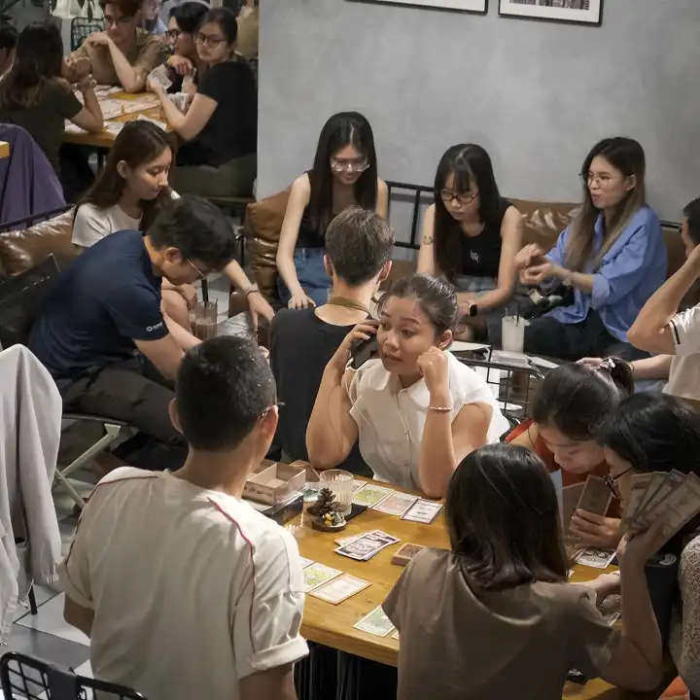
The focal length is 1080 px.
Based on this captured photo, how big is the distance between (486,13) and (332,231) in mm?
2191

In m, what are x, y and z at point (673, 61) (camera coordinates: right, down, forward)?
(1.44, -1.28, 4.80)

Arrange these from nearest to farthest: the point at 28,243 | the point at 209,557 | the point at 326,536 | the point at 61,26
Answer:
1. the point at 209,557
2. the point at 326,536
3. the point at 28,243
4. the point at 61,26

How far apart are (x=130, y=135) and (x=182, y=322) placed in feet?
2.61

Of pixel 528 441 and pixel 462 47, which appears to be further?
pixel 462 47

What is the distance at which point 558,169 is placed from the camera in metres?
5.15

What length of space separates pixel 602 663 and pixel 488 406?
1.02m

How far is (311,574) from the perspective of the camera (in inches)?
93.7

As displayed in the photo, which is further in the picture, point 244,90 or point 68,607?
point 244,90

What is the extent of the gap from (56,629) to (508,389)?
5.53 feet

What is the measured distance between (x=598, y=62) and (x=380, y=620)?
3459 mm

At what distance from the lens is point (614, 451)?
2236 mm

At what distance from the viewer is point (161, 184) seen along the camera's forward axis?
179 inches

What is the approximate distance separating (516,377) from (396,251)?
1893mm

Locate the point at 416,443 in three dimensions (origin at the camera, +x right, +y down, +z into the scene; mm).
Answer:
(177, 250, 2879)

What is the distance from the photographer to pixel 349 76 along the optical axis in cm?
543

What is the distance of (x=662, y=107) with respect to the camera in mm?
4871

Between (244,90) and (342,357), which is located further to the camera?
(244,90)

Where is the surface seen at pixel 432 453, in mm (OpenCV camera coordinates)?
(206, 259, 2705)

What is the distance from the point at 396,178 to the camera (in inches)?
216

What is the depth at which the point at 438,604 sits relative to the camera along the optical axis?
1898 millimetres

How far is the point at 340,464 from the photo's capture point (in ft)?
10.6

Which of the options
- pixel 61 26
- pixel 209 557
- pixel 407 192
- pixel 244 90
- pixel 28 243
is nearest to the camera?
pixel 209 557
